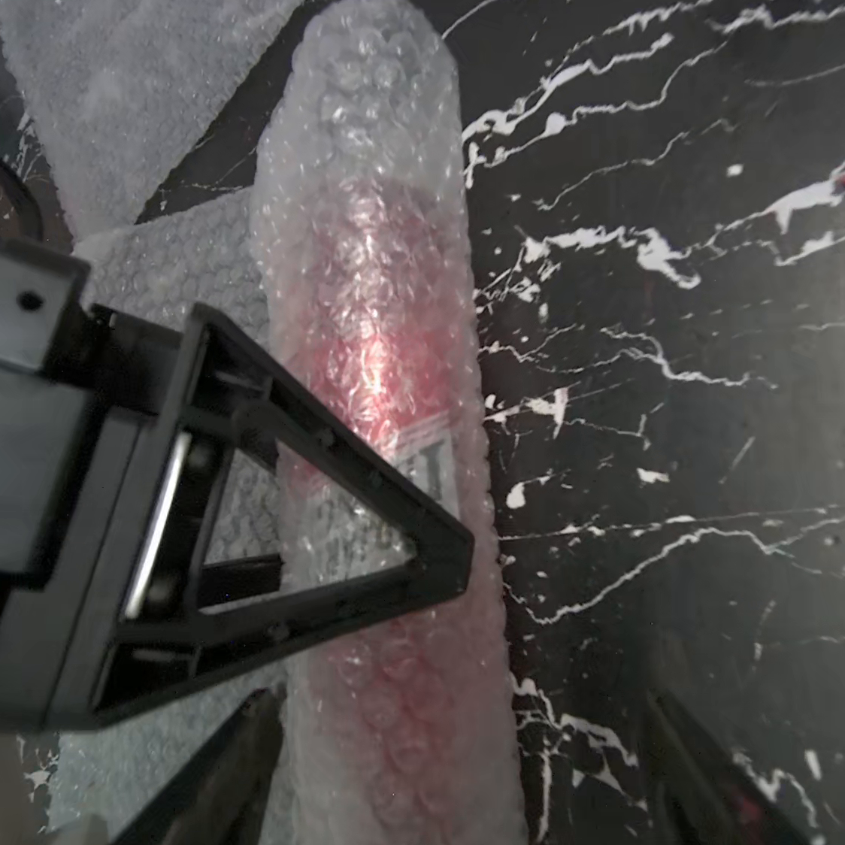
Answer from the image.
[request] Is the wrapped red bottle near (382, 382) sitting left or right of the fingertips?
[reply] Left, I think.
[request] I want to point straight at the wrapped red bottle near (382, 382). In my camera view, up or down?
[reply] Direction: up.
[request] Moving forward 6 in along where it's aimed, does the hand stay short of the wrapped red bottle near (382, 382)? Write 1 for yes and 0 for no.
[reply] 0
